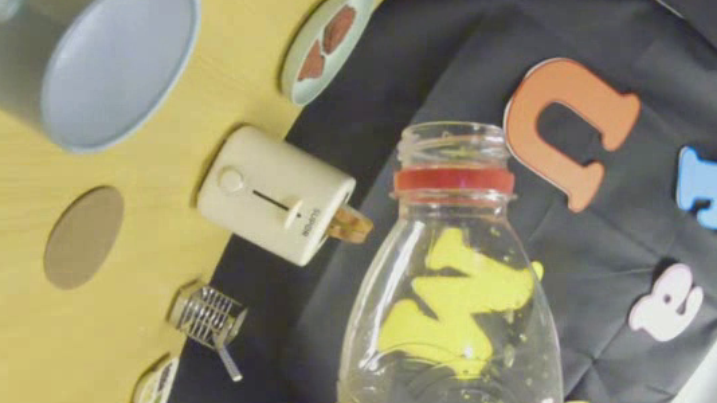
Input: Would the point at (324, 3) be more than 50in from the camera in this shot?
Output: nope
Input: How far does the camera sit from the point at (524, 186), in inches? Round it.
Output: 34in
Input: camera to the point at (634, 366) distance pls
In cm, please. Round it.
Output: 96cm
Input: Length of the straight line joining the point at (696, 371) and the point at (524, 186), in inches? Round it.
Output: 39in
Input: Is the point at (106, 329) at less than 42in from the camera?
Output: yep
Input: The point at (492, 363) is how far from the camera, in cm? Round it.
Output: 9cm
